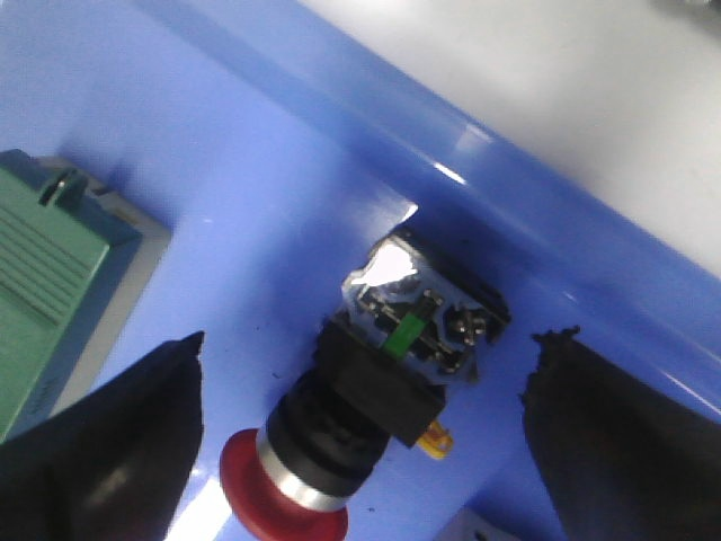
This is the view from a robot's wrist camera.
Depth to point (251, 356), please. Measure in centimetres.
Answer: Somewhere near 16.7 cm.
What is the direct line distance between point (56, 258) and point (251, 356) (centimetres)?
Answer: Straight line: 5.9 cm.
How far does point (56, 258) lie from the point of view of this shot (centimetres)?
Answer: I'd estimate 14.2 cm.
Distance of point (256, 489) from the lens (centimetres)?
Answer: Its depth is about 13.7 cm.
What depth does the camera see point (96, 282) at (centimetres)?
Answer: The camera is 14.3 cm from point (96, 282).
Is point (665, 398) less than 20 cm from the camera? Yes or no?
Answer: yes
